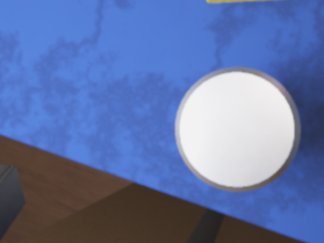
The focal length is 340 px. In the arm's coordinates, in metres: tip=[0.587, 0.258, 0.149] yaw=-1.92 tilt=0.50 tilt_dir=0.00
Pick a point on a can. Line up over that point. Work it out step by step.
Can: pixel (237, 129)
Spot straight below the gripper: (229, 151)
Gap right in the image ≈ 0.005 m
Gap up in the image ≈ 0.012 m
Image right, in the arm's axes = (cos(yaw), sin(yaw)) = (cos(-1.92), sin(-1.92)) = (-0.342, -0.940)
Image up, in the arm's axes = (-sin(yaw), cos(yaw)) = (0.940, -0.342)
Move = gap right * image right + gap up * image up = 0.005 * (-0.342, -0.940) + 0.012 * (0.940, -0.342) = (0.010, -0.009) m
New position = tip + move = (0.587, 0.258) + (0.010, -0.009) = (0.597, 0.249) m
Distance to move = sqrt(0.010^2 + (-0.009)^2) = 0.013 m
Lined up already (within 0.02 m)? 0.013 < 0.02, so yes
